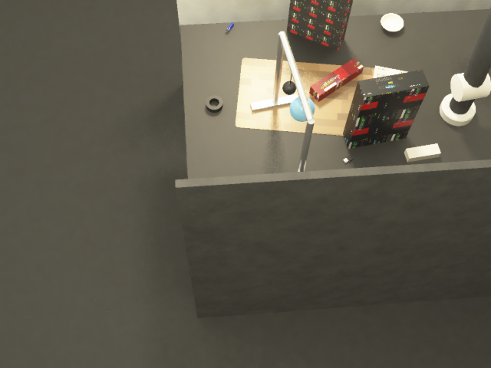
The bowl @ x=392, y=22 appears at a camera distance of 2.3 m.
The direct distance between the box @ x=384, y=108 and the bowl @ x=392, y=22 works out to 0.5 m.
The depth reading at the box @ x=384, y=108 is 1.9 m.
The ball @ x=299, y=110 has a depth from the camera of 1.8 m.
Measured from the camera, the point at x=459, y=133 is 2.1 m away.
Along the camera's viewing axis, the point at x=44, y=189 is 2.7 m out.
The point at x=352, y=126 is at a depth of 2.0 m.
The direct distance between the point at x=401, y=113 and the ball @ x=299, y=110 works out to 0.4 m.
